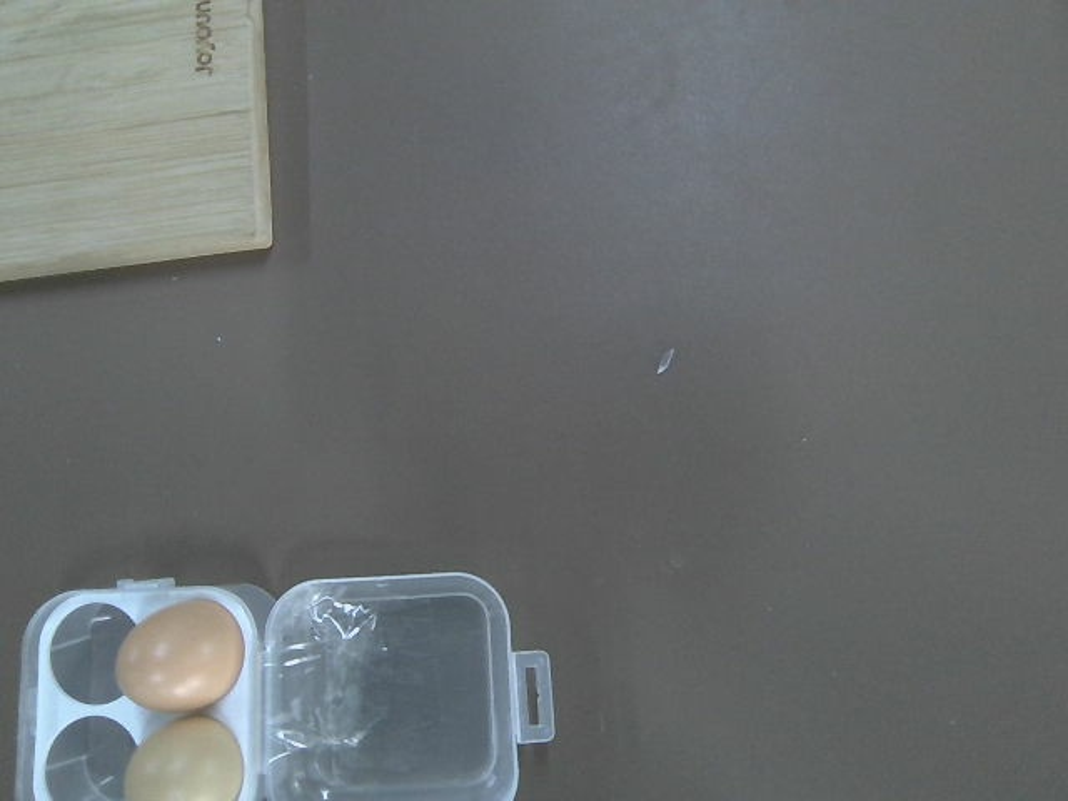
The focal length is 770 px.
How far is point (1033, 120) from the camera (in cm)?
35.3
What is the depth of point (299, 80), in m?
0.391
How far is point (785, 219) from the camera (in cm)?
35.8
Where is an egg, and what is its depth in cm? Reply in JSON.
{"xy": [179, 659], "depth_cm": 29.8}
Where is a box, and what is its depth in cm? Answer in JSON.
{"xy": [384, 688], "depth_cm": 34.0}
